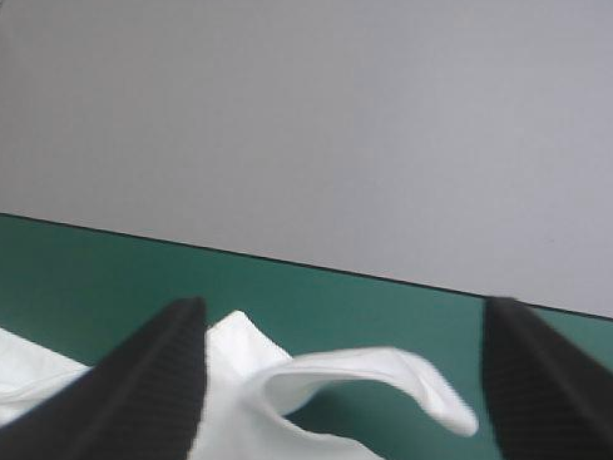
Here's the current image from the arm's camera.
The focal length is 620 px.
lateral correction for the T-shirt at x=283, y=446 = left
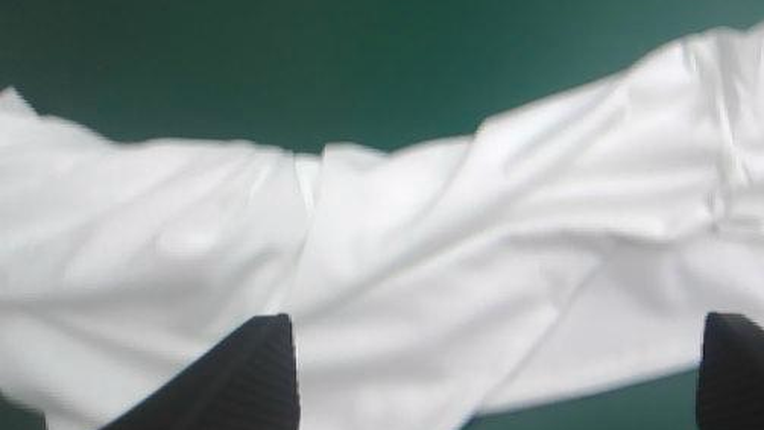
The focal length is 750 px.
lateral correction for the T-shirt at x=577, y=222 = right
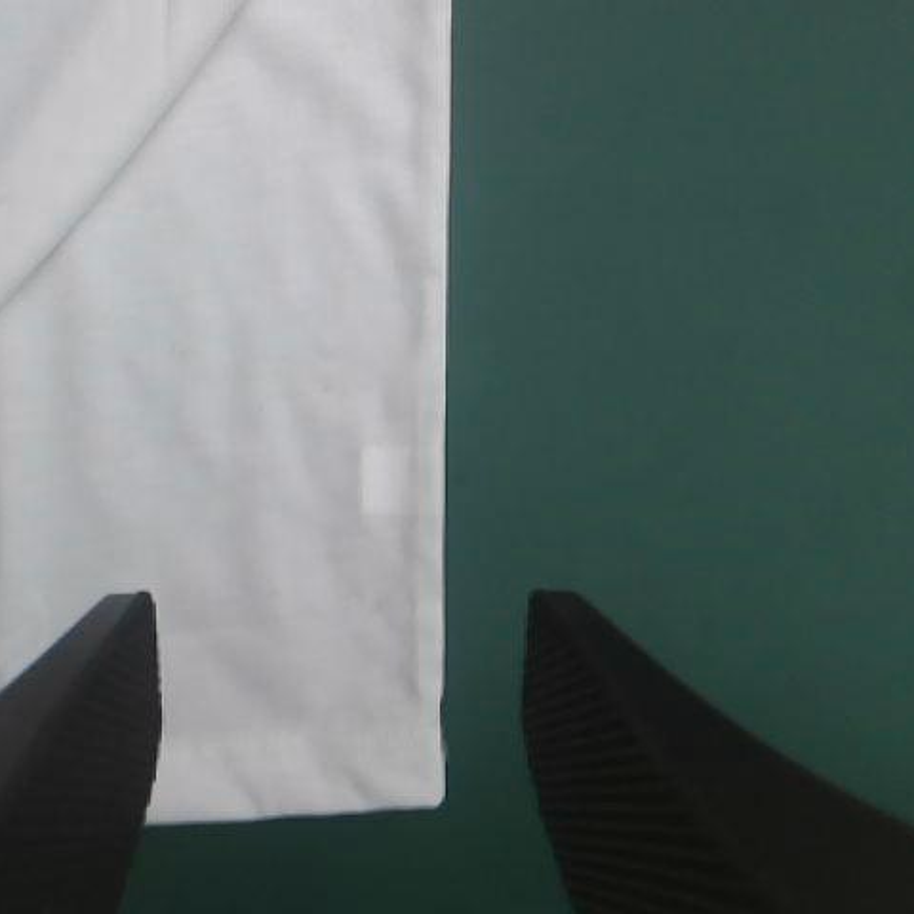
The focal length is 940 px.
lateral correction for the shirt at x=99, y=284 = left
